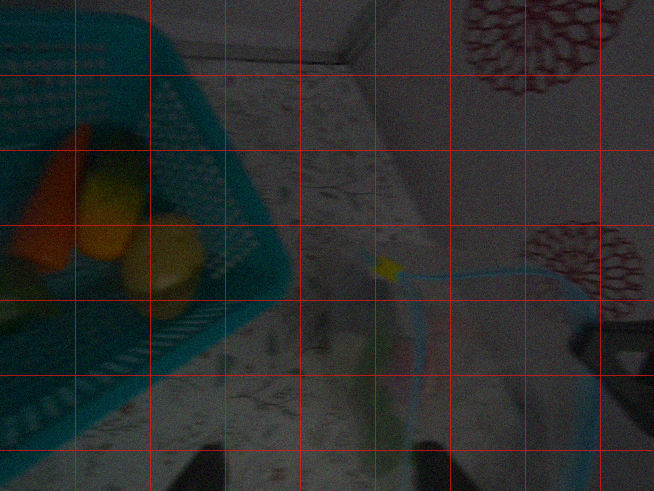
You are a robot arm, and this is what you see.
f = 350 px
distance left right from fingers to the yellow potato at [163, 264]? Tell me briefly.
Around 13.2 centimetres to the left.
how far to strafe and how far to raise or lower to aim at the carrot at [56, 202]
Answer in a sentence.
21.3 centimetres to the left and 0.1 centimetres up should do it.
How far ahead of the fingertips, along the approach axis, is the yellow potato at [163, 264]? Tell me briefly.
20.8 centimetres in the pointing direction.
